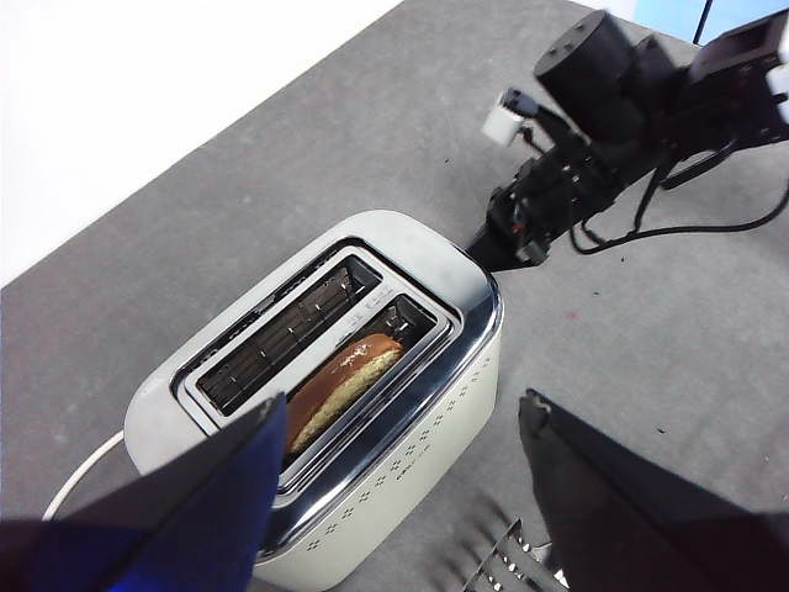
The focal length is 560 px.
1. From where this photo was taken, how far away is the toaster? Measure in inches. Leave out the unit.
15.8
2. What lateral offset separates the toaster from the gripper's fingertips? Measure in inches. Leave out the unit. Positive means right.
-0.7
